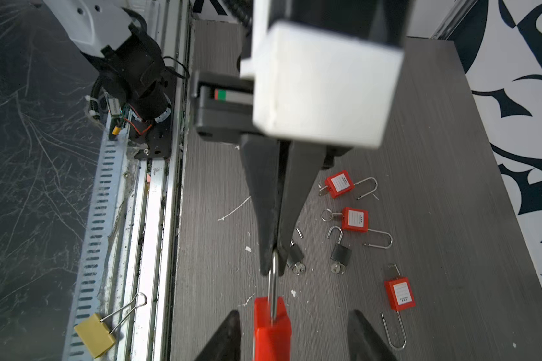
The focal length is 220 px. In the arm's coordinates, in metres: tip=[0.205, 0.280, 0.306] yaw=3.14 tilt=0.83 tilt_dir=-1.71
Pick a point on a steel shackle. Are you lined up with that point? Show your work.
Steel shackle: pixel (273, 286)
Going straight down, the gripper lands at: (284, 309)
Error right in the picture ≈ -0.007 m
Error up in the picture ≈ 0.013 m
Picture right, in the arm's axes = (cos(yaw), sin(yaw)) = (cos(3.14), sin(3.14)) = (-1.000, 0.002)
Picture up, in the arm's axes = (-sin(yaw), cos(yaw)) = (-0.002, -1.000)
Move = error right × picture right + error up × picture up = -0.007 × (-1.000, 0.002) + 0.013 × (-0.002, -1.000) = (0.007, -0.013) m
New position = tip + move = (0.205, 0.280) + (0.007, -0.013) = (0.212, 0.267) m
Distance to move = √(0.007² + (-0.013)²) = 0.015 m
Lined up (within 0.02 m)? 0.015 < 0.02, so yes
